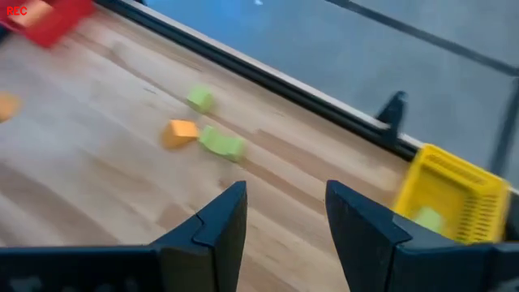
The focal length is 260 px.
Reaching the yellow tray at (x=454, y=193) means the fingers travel 27.1 cm right, 14.5 cm down and 24.1 cm forward.
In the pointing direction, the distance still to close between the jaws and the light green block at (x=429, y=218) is 19.7 cm.
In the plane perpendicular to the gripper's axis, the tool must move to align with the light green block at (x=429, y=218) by 21.0 cm right and 15.7 cm down.
